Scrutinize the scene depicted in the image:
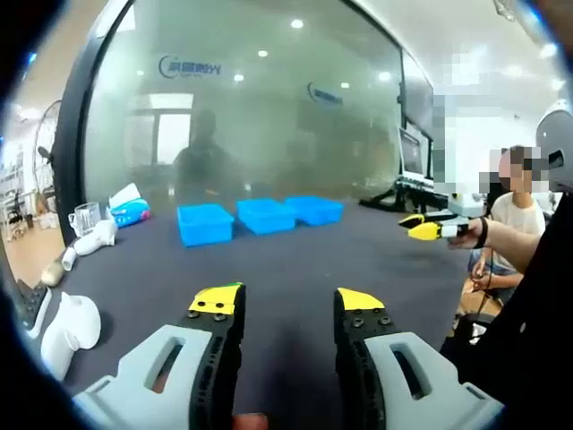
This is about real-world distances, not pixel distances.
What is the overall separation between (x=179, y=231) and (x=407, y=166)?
3.288 ft

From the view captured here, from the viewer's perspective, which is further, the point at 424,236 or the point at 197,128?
the point at 197,128

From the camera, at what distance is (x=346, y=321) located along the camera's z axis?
0.07 metres

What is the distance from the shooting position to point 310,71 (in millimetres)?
717

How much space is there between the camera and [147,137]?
0.45 meters

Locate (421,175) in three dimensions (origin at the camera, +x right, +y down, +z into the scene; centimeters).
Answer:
(76.1, -20.3, 93.3)

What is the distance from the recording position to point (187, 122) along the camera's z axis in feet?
1.71

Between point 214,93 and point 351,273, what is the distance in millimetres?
684

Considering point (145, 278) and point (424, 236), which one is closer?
point (145, 278)

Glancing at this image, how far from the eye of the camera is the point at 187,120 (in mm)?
518

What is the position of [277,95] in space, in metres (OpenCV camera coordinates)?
(-0.062, -0.462, 0.674)

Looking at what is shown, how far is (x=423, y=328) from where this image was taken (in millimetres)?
156

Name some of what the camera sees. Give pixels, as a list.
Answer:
- clear cup (85, 217)
- tissue pack (128, 207)
- white shirt (515, 219)

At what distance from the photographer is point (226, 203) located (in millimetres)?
671

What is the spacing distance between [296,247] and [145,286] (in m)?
0.30

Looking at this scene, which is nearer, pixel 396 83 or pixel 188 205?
pixel 188 205

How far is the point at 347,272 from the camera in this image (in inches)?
11.81

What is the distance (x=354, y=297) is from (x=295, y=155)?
29.62 inches
